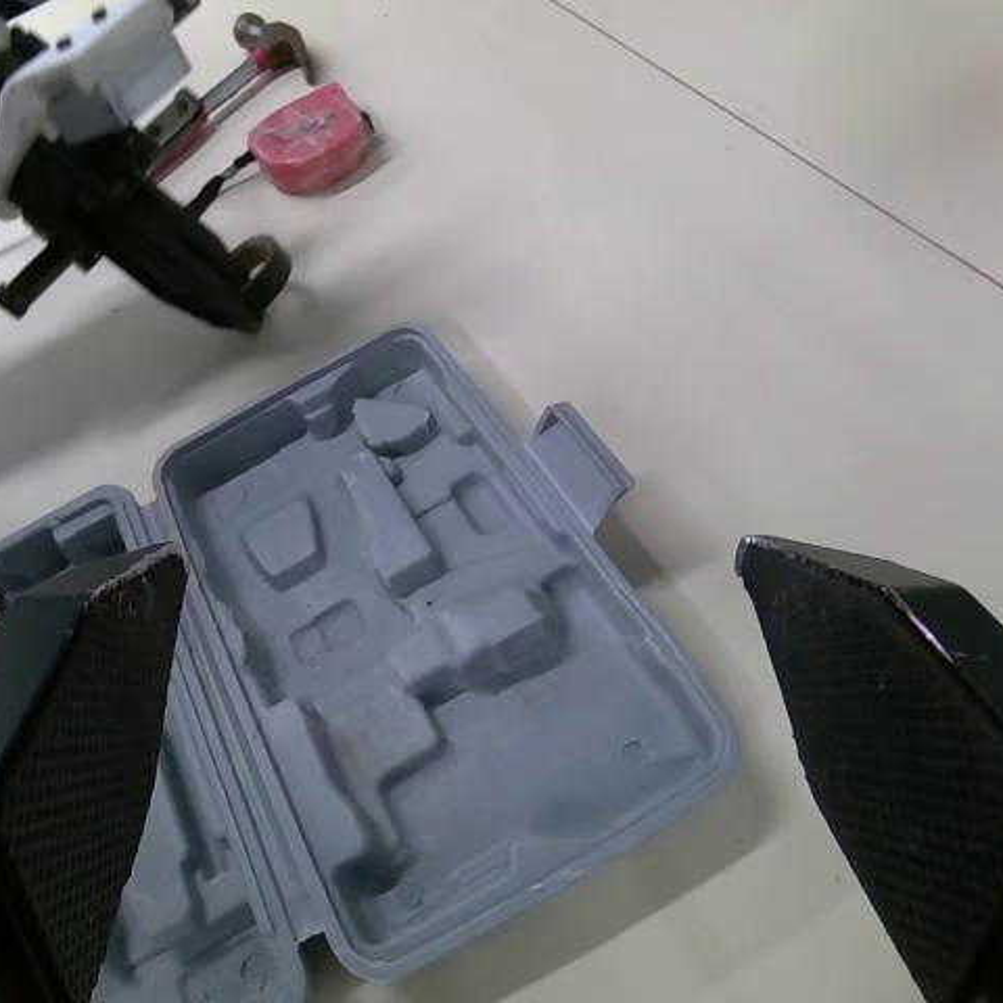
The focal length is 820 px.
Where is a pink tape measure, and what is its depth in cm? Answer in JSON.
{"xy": [310, 143], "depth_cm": 40.5}
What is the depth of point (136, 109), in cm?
28.7
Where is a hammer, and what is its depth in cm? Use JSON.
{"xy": [241, 76], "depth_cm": 47.1}
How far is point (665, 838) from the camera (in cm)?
22.4
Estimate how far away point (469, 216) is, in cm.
38.0
